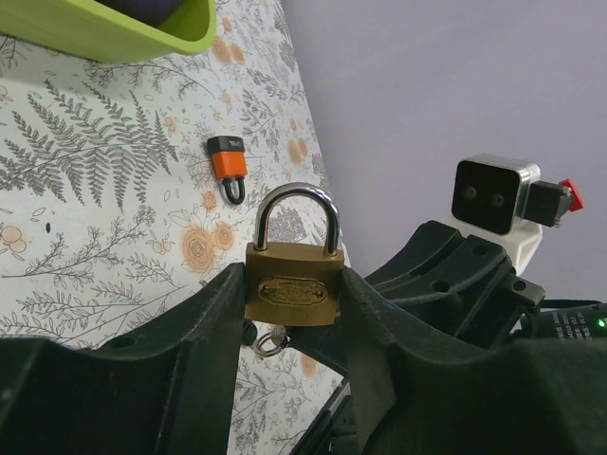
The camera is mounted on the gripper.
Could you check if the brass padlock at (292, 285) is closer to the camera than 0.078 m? no
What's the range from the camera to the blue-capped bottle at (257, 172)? not visible
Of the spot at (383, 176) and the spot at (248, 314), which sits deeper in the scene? the spot at (383, 176)
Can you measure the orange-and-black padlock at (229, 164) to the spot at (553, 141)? 0.489 m
